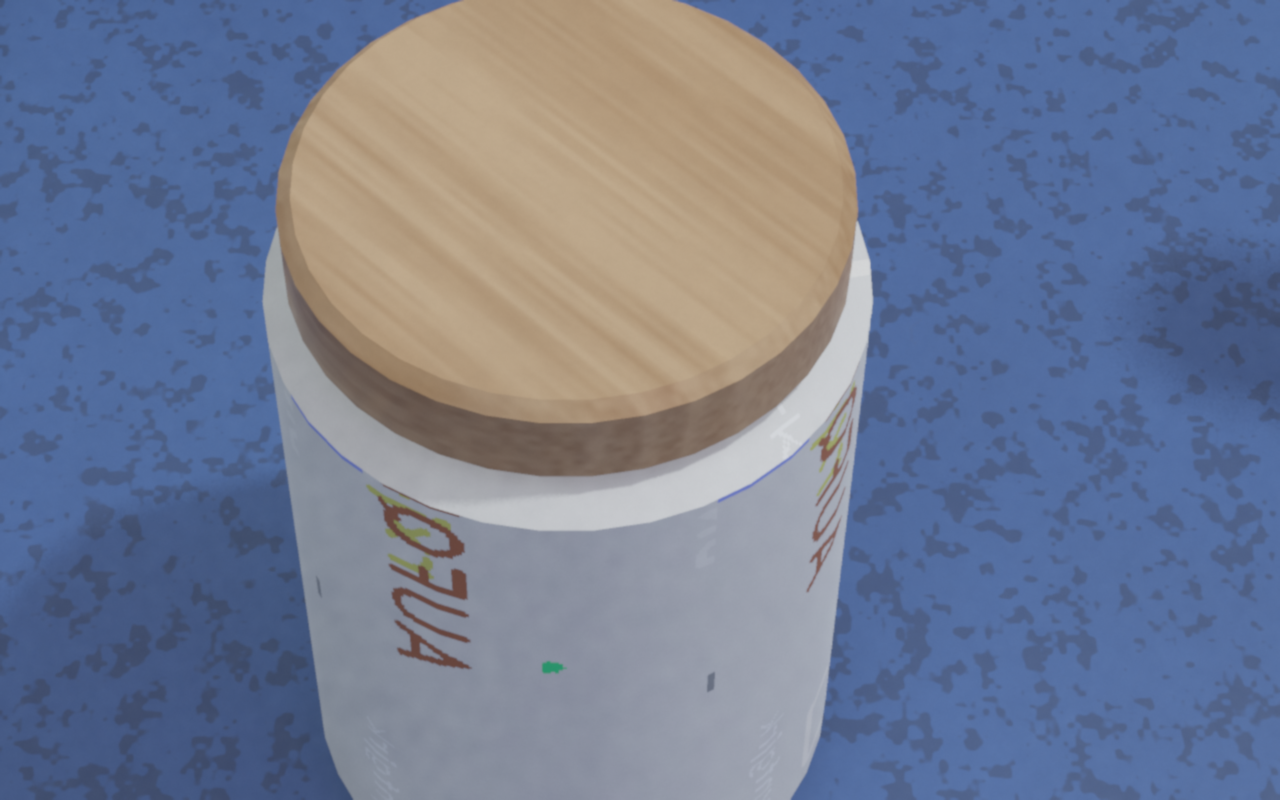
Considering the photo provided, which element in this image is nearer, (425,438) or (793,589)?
(425,438)

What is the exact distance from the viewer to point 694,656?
39.2cm

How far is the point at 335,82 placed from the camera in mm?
381

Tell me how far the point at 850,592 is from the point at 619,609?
113 mm

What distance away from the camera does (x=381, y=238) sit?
1.196ft

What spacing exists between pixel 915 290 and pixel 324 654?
149 mm

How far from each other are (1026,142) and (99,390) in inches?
6.99

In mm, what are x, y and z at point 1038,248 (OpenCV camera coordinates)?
(73, -28, 530)

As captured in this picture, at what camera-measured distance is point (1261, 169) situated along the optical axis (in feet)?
1.781

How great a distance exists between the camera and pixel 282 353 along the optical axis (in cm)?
37.7

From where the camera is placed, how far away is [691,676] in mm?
396

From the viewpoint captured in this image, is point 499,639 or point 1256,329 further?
point 1256,329

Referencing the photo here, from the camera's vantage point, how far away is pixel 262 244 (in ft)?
1.735

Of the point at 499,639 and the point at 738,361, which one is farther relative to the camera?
the point at 499,639

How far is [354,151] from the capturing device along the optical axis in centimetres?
37.3

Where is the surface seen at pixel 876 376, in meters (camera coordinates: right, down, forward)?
(0.042, -0.004, 0.512)

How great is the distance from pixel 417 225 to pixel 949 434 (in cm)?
16.3
